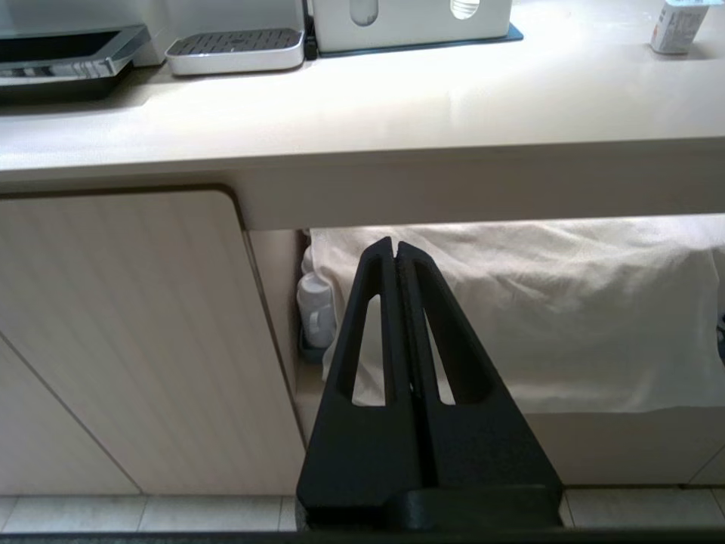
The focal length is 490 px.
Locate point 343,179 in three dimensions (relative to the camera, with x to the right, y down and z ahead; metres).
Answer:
(-0.021, -0.101, 0.534)

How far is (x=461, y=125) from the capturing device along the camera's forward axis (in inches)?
21.13

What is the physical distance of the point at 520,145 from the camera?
1.651 ft

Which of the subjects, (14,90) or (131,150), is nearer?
(131,150)

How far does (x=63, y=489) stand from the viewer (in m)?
1.140

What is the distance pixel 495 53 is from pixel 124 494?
1237mm

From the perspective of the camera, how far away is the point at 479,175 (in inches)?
20.76

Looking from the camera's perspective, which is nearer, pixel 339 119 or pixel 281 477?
pixel 339 119

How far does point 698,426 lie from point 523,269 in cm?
46.9

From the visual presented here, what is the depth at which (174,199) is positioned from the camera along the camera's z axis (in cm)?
54.1

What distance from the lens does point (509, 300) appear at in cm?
82.8

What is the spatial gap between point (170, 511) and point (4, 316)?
67.0 centimetres

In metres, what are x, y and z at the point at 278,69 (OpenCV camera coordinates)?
(-0.117, -0.281, 0.679)

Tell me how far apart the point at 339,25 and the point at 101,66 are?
0.317 metres

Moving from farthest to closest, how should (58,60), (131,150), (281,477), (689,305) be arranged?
(281,477), (689,305), (58,60), (131,150)

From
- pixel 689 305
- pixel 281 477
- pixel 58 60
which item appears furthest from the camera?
pixel 281 477

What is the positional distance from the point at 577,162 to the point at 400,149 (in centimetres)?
18.5

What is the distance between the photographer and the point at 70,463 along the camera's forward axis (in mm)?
1041

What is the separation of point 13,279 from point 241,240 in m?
0.331

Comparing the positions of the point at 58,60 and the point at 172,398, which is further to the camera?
the point at 172,398

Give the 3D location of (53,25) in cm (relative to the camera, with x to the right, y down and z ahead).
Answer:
(-42.9, -34.3, 67.1)

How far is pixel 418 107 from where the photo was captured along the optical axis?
0.577 m

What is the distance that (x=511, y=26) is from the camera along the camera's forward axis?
75.4cm
